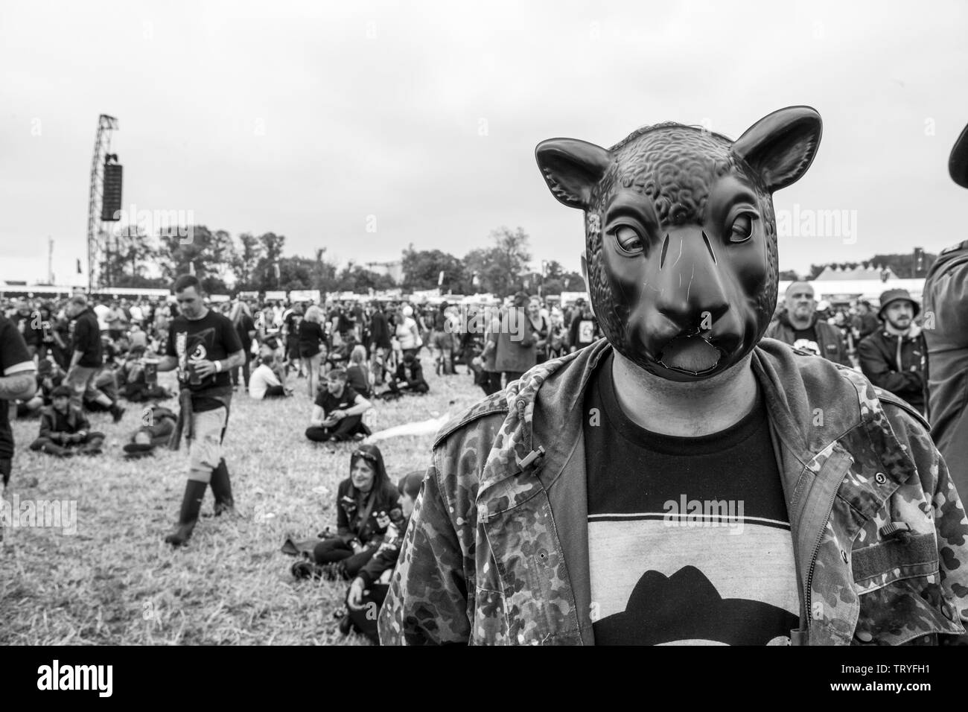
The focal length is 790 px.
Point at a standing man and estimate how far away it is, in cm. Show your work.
Position in the image: (202, 398)
Edge pixels: (187, 540), (193, 274)
Size in the image = √((193 − 187)² + (540 − 274)²) = 266 px
True size ≈ 166.8 cm
Distance from the camera = focal length × true size / size in the image = 790 × 166.8 / 266 = 495.4 cm
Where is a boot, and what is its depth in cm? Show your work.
Position in the image: (188, 512)
Edge pixels: (175, 545), (199, 482)
Size in the image = √((199 − 175)² + (545 − 482)²) = 67 px
True size ≈ 42.5 cm
Distance from the camera = focal length × true size / size in the image = 790 × 42.5 / 67 = 501.1 cm
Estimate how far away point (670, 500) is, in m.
1.710
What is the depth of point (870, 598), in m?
1.695
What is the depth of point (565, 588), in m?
1.675
